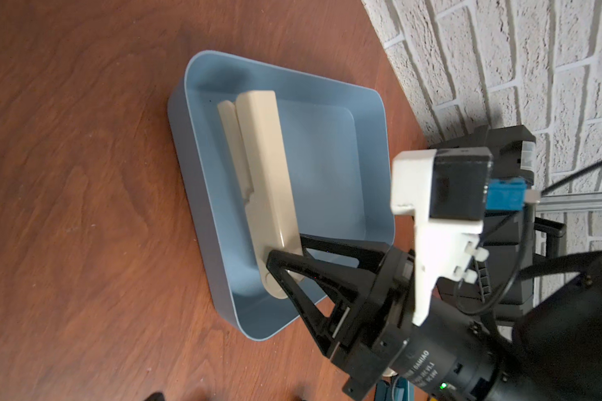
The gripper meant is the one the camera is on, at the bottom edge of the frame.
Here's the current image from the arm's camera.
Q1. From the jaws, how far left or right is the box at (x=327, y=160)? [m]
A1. Right by 0.025 meters.

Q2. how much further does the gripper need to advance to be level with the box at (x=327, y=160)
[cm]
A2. Approx. 27.4 centimeters.

